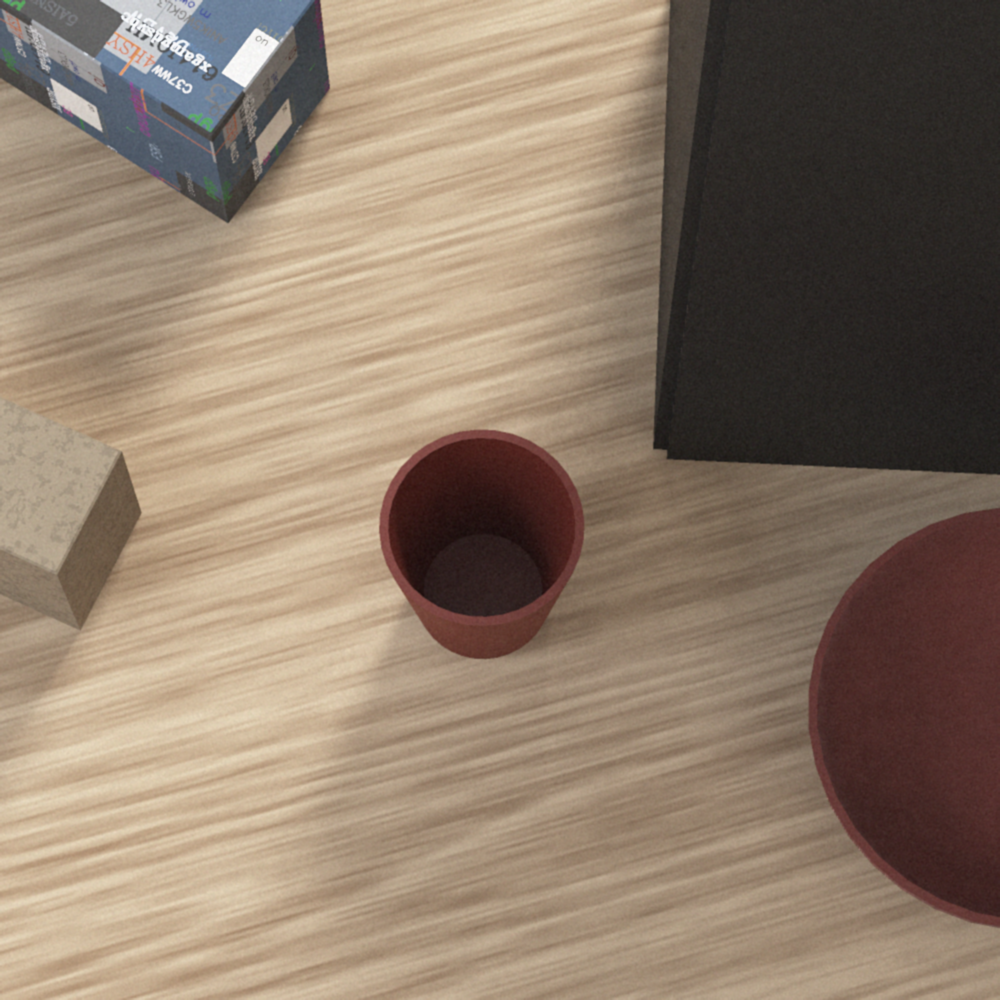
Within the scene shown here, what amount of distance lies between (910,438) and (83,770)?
0.999ft

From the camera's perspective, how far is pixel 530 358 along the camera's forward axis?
1.265m

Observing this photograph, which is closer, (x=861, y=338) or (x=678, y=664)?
(x=861, y=338)

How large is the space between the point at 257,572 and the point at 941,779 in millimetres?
246

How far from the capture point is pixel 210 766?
1220 mm

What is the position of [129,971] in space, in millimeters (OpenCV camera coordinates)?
(-124, 158, 1199)

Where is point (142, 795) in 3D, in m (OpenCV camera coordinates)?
(-0.122, 0.101, 1.217)

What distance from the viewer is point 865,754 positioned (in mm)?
1209

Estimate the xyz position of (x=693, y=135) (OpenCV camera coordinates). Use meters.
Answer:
(0.054, -0.101, 0.991)

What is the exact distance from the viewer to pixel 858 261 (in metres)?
1.066

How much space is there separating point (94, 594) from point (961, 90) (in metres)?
0.412

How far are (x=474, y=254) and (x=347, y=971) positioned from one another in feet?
0.859

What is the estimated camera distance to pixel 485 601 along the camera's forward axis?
1234 mm

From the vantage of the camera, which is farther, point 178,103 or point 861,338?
point 178,103

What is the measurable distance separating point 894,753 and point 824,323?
176 mm

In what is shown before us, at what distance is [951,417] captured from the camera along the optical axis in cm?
119.6

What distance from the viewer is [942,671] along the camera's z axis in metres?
1.226

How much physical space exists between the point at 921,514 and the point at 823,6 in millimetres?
376

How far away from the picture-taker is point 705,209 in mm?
1033

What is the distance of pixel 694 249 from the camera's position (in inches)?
42.22
